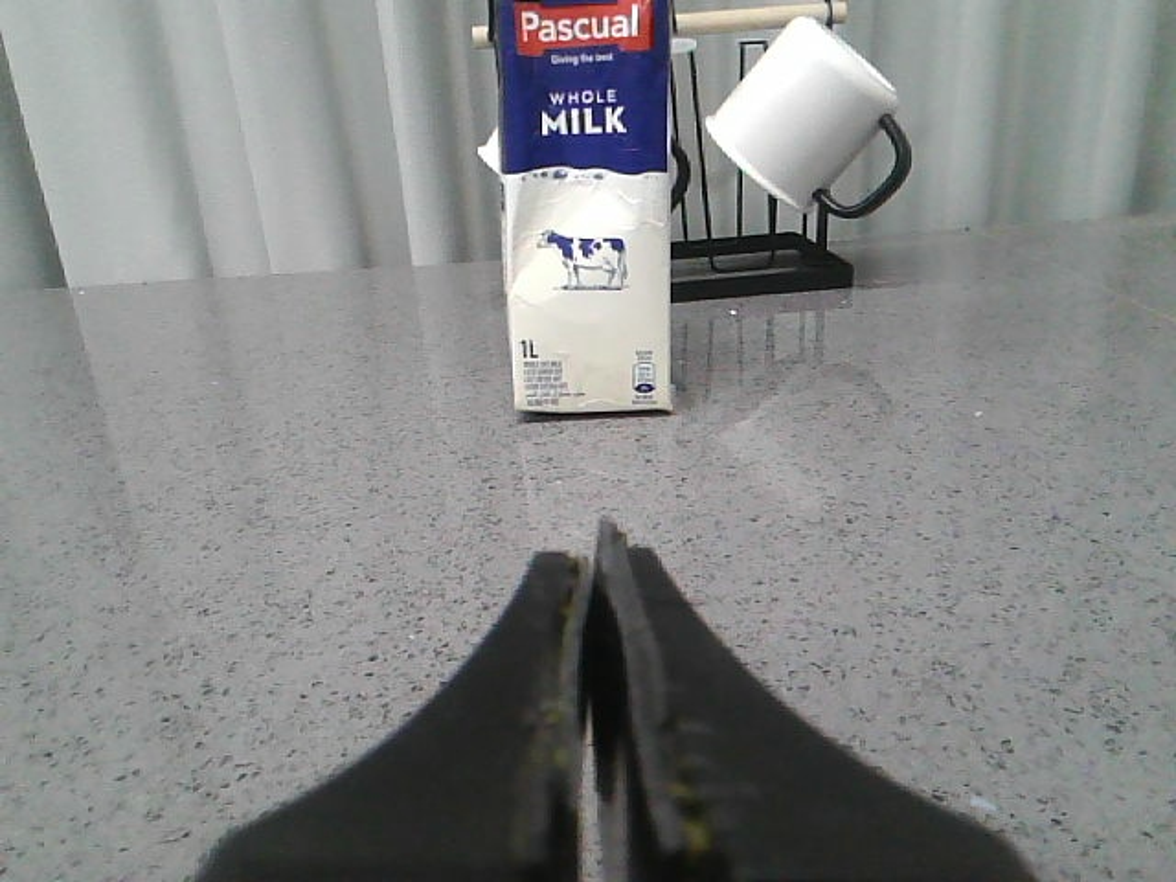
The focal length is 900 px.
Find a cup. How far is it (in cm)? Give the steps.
Pixel: (811, 105)
Opposite edges: (751, 70), (894, 191)
Span in the image = sqrt((894 - 751)**2 + (191 - 70)**2) = 187 px
True span ~ 11.5 cm
Distance from the camera = focal length * true span / span in the image = 900 * 11.5 / 187 = 55.3 cm
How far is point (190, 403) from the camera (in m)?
0.48
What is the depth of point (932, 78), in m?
0.74
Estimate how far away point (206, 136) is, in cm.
72.7
